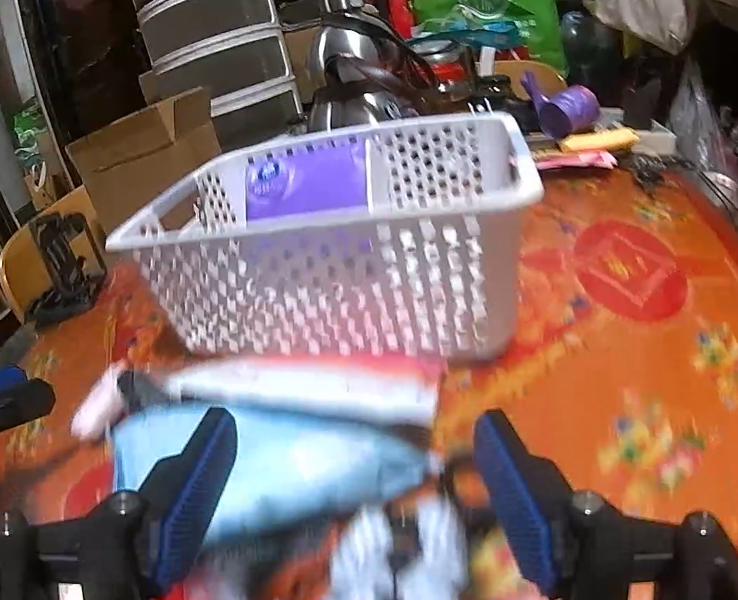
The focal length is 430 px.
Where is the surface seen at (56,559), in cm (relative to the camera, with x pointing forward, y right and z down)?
(5.5, -6.0, 5.0)

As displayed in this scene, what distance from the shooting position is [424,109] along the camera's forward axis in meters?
0.478

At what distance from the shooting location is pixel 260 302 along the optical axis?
0.942 ft

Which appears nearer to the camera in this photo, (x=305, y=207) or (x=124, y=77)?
(x=305, y=207)

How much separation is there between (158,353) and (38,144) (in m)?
1.901

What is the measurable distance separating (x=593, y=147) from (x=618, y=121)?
0.173 metres

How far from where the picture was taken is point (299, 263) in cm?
25.6

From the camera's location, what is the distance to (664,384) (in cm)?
24.0

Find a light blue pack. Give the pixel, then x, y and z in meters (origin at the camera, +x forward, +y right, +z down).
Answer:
(290, 466), at (0.181, -0.035, 0.075)

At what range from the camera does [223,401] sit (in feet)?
0.728

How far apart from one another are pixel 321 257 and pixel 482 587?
0.201m

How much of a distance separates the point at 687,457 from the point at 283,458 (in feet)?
0.759

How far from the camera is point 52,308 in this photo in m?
0.475

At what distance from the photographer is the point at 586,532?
66mm

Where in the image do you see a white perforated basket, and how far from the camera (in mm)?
(332, 269), 255 mm

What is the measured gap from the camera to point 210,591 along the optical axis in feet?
0.566

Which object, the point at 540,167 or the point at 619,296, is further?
the point at 540,167

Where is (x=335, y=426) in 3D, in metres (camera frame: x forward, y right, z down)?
(0.207, -0.016, 0.063)

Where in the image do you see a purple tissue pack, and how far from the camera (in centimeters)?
[308,189], 36.8 centimeters

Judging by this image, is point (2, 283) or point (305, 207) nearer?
point (305, 207)
